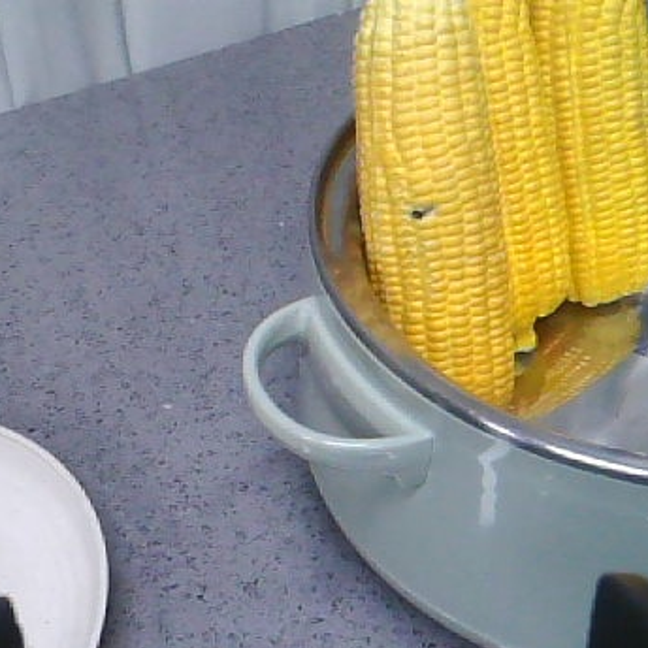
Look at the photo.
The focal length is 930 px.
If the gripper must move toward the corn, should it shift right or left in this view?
right
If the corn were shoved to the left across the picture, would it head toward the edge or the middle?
the middle
